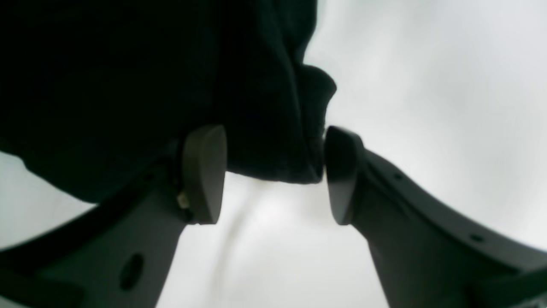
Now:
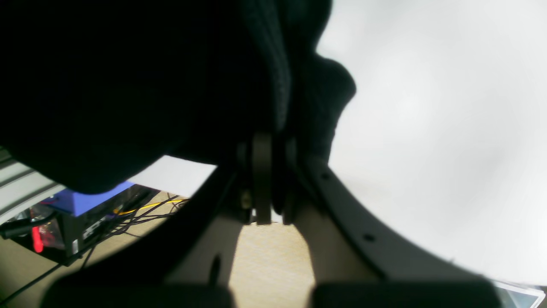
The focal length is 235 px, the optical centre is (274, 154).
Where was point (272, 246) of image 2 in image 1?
out of view
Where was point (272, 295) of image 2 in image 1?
out of view
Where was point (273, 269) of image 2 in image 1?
out of view
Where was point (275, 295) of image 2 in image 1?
out of view
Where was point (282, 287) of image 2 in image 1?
out of view
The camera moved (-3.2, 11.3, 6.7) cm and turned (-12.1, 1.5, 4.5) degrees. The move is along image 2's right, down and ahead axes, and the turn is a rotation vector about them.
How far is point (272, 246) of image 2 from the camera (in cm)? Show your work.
Match in image 1: out of view, so can't triangulate
Depth ≈ 112.7 cm
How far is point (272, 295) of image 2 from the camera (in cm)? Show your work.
Match in image 1: out of view, so can't triangulate
Depth ≈ 123.4 cm
